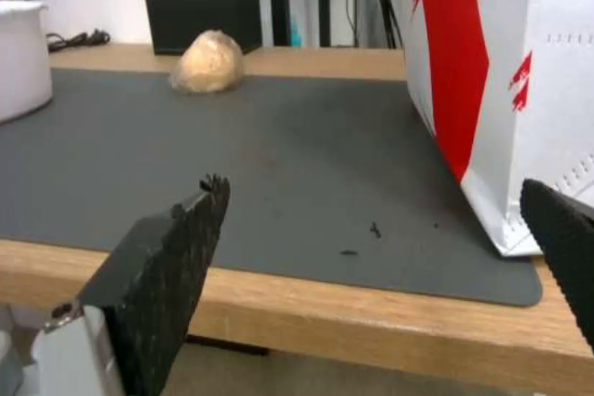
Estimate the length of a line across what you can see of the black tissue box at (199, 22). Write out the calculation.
Physical size ≈ 22.6 cm
Edge pixels: (149, 23), (259, 21)
Size in pixels = √((259 − 149)² + (23 − 21)²) = 110 px
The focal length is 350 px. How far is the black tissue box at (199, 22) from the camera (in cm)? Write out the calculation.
Distance from the camera = focal length × physical size ÷ size in pixels = 350 × 22.6 ÷ 110 = 71.9 cm
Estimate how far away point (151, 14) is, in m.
0.733
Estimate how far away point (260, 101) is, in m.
0.504
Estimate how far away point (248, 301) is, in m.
0.210
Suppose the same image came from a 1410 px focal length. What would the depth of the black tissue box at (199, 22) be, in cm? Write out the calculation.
Distance from the camera = focal length × physical size ÷ size in pixels = 1410 × 22.6 ÷ 110 = 289.7 cm
